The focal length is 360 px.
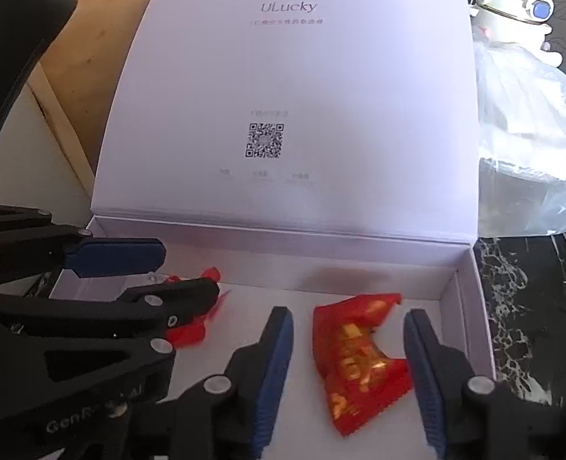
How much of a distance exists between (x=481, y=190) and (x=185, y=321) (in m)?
0.168

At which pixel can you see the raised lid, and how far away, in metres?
[303, 68], 0.179 metres

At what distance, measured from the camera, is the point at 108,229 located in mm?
207

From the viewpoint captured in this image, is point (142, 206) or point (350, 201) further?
point (142, 206)

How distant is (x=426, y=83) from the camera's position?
0.165m

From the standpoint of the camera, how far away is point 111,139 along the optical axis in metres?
0.202

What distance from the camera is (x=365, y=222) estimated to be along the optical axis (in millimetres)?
168

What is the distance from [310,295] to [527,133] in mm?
158

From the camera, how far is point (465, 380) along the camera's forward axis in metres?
0.073

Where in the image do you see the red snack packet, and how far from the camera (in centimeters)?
(358, 358), 15.8 centimeters

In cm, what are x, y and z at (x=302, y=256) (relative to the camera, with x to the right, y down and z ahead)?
(1.0, 1.4, 18.8)

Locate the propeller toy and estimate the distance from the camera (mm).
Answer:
(192, 335), 194 mm

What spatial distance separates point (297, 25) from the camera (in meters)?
0.183

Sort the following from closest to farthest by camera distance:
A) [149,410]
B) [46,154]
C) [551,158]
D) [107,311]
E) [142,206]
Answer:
[149,410] → [107,311] → [551,158] → [142,206] → [46,154]

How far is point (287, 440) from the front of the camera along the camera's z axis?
0.158 meters

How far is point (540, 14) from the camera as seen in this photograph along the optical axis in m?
0.235

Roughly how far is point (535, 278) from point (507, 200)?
7.2 cm

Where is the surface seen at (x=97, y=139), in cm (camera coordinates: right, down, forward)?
(-16.5, -7.6, 27.3)

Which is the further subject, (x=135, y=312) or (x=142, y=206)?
(x=142, y=206)

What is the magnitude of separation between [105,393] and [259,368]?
0.134 ft
